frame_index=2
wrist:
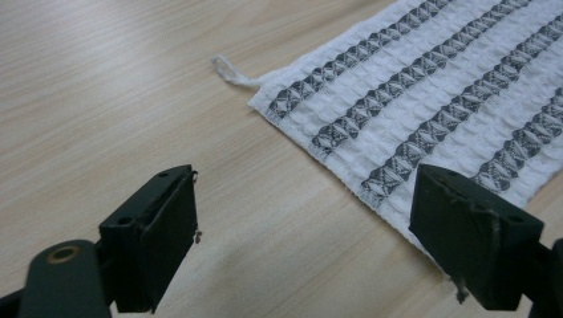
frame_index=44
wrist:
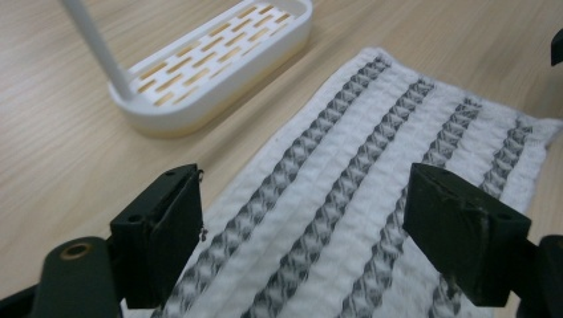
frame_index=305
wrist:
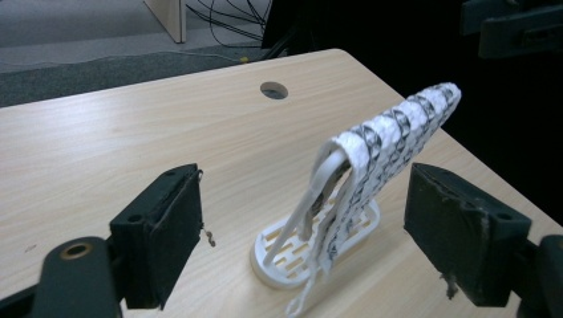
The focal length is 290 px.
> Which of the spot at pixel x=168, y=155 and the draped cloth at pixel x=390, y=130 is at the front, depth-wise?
draped cloth at pixel x=390, y=130
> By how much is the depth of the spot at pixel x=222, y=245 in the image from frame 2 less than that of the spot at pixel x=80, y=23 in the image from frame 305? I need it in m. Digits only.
1.400
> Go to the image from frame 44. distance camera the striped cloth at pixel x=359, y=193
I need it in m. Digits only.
0.166
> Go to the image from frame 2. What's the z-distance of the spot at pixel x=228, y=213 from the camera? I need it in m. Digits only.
0.126
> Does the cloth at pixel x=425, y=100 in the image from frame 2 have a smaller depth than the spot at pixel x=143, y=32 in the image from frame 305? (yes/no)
Yes.
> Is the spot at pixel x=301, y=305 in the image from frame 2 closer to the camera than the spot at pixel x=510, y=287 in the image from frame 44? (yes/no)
No.
